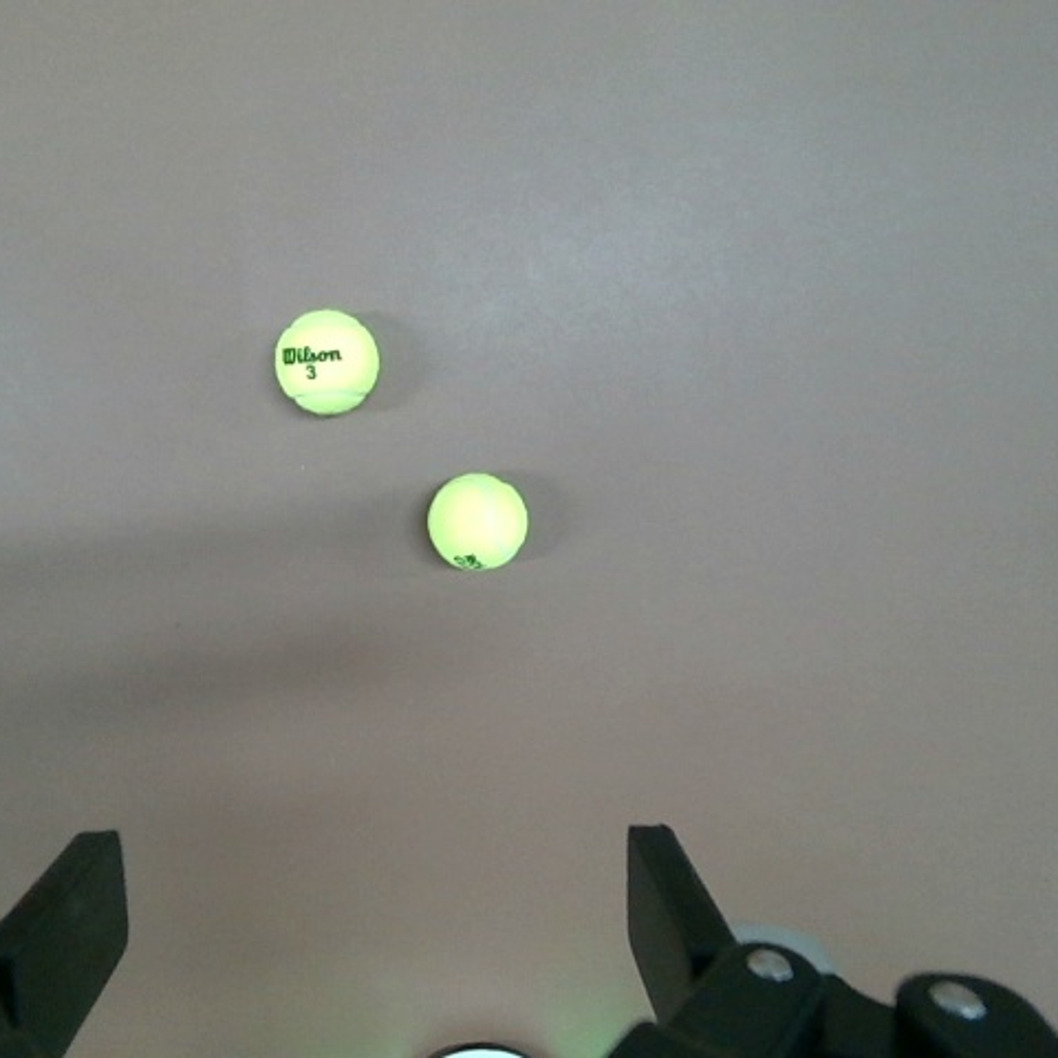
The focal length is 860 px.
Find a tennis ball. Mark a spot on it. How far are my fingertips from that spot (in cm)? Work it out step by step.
Where the fingertips would meet: at (376, 843), depth ~ 16.4 cm
Tennis ball: at (327, 353), depth ~ 54.1 cm
Ahead = object depth - fingertip depth = 54.1 - 16.4 = 37.7 cm
Right of the fingertips ~ -5.6 cm
Down from the fingertips ~ -17.3 cm
Total distance = sqrt(ahead**2 + right**2 + down**2) = sqrt(37.7**2 + (-5.6)**2 + (-17.3)**2) = 41.9 cm
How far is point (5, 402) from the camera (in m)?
0.61
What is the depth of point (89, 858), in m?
0.14
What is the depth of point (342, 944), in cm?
68.6
